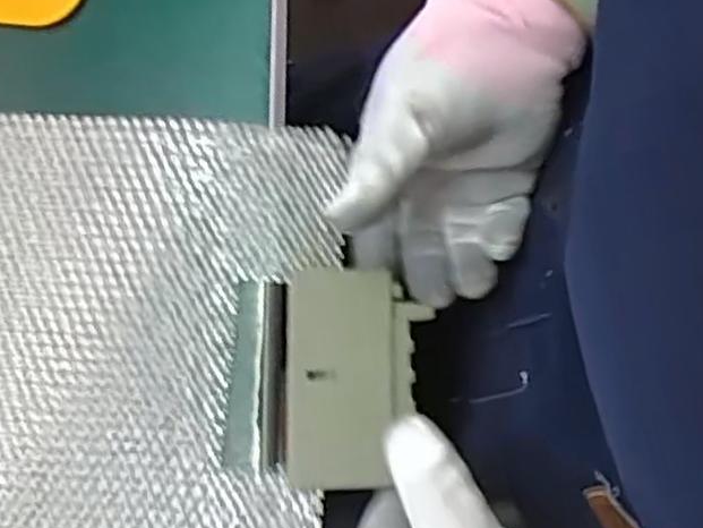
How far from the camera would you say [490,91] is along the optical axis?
334 mm

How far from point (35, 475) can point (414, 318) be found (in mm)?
159

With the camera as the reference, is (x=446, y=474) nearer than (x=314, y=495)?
Yes

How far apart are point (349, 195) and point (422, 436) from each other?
96mm

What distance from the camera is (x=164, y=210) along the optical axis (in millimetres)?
355

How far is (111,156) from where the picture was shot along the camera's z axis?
1.180ft

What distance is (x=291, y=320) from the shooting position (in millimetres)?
340

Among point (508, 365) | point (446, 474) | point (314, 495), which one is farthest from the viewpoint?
point (508, 365)

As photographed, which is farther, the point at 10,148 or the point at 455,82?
the point at 10,148

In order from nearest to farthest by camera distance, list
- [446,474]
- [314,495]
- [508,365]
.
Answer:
[446,474] → [314,495] → [508,365]

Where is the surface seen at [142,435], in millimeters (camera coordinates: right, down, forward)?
(-81, 67, 336)

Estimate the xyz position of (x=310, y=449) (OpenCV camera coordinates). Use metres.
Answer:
(-0.015, 0.072, 0.327)

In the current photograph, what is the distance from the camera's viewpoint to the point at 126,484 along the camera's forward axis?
332 mm

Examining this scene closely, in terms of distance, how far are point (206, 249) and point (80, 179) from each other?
6.0 centimetres

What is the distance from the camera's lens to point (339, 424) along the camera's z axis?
0.327 meters

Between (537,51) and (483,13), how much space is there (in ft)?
0.086

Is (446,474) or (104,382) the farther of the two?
(104,382)

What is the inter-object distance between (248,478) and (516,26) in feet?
0.665

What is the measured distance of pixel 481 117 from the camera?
338mm

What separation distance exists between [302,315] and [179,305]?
51mm

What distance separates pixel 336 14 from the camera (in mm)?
1116

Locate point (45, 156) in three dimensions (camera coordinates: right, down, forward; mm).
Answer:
(-125, -44, 364)

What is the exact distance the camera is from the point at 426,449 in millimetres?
267
